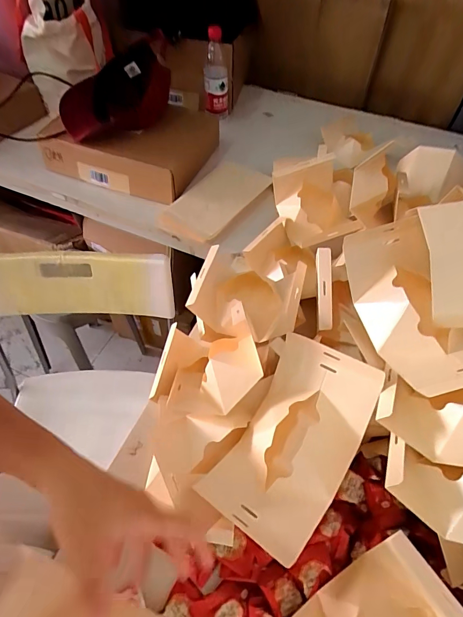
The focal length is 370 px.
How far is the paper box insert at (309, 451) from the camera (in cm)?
41.5
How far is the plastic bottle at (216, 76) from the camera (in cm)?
96.6
